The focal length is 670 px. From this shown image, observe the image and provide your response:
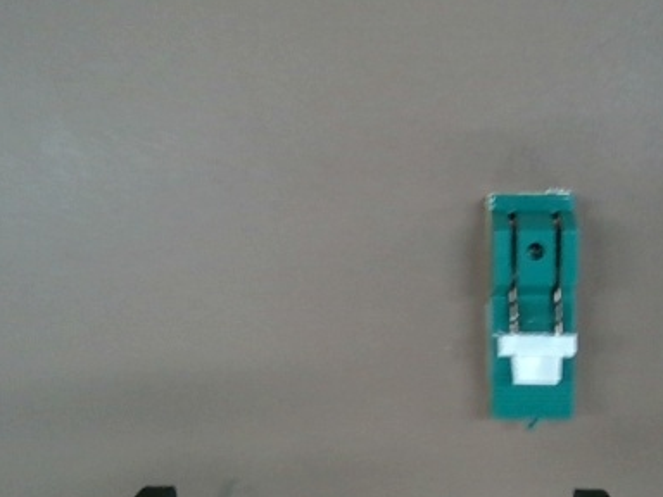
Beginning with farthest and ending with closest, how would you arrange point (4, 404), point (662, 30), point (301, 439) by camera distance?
point (4, 404) → point (301, 439) → point (662, 30)

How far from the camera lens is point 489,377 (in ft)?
1.132

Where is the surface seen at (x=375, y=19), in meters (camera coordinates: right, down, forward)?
(0.025, -0.128, 0.379)

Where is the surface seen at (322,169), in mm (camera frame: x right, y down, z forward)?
(-4, -45, 387)

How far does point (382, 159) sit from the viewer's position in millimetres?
380

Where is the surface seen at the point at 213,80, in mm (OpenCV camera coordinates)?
(-66, -96, 397)

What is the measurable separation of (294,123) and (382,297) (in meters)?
0.111

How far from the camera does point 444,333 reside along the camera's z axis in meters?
0.376

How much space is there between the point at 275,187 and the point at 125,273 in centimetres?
10.4

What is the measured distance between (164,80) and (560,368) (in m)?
0.274

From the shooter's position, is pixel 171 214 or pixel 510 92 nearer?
pixel 510 92

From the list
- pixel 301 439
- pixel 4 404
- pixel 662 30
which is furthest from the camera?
pixel 4 404

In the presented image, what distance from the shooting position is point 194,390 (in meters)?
0.406

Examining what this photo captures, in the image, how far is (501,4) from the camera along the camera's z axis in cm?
36.5

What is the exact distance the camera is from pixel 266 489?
399 mm

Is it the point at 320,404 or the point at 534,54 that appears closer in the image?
the point at 534,54

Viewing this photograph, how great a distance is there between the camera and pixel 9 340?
0.427 meters

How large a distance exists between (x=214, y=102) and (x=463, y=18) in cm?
14.9

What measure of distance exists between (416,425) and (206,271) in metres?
0.152

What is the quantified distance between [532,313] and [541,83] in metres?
0.130

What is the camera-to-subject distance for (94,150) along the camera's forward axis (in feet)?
1.353

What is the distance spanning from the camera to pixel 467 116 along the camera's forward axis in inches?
14.58

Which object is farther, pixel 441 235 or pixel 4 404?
pixel 4 404
